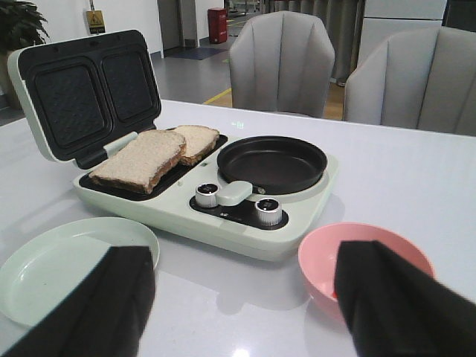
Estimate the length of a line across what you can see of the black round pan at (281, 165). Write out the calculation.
Real span: about 15.6 cm
Opposite edges: (218, 165), (326, 165)
Apparent span = 326 - 218 = 108 px
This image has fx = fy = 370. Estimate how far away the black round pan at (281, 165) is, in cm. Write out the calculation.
Distance = focal length * real span / apparent span = 370 * 15.6 / 108 = 53.4 cm
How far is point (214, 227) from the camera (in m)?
0.436
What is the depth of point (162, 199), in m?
0.488
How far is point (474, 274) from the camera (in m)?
0.436
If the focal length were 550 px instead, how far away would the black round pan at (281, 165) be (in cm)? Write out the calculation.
Distance = focal length * real span / apparent span = 550 * 15.6 / 108 = 79.4 cm
